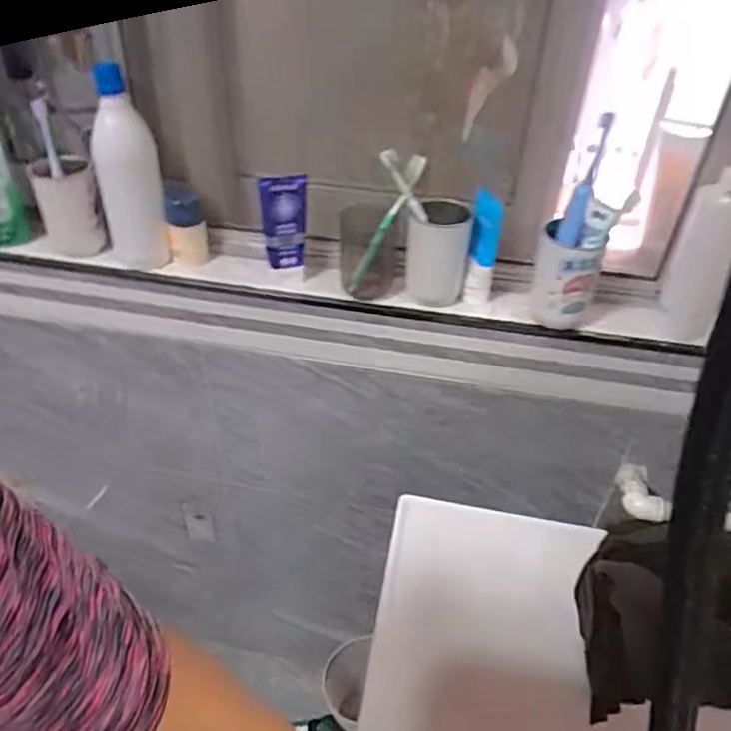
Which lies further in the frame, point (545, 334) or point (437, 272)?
point (437, 272)

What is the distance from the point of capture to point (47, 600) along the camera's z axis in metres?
0.273

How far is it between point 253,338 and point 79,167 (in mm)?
327

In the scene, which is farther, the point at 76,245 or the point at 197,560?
the point at 197,560

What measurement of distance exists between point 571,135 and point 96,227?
0.658 meters

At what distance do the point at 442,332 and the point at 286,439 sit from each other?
1.140 feet

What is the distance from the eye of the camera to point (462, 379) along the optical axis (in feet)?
2.991

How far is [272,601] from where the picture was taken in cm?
134.7

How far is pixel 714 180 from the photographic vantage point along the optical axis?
758 mm

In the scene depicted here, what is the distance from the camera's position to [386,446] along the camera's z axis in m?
1.009

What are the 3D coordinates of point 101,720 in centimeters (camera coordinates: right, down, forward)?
(-12.1, 16.3, 29.6)

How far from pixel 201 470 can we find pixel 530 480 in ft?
1.879

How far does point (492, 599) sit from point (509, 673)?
7.5cm

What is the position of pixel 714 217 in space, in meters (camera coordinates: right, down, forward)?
(0.393, -0.167, 0.726)

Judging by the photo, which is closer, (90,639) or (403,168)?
(90,639)

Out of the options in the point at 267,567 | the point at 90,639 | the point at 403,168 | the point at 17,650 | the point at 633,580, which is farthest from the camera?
the point at 267,567

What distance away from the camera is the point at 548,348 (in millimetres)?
855

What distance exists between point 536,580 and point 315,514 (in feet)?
1.738

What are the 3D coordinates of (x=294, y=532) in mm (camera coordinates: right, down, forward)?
(-134, 314, 1209)

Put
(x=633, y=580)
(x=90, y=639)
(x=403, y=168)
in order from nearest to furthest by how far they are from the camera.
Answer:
(x=90, y=639), (x=633, y=580), (x=403, y=168)

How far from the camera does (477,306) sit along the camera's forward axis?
35.21 inches

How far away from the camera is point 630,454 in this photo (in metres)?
0.924

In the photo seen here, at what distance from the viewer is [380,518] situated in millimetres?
1129
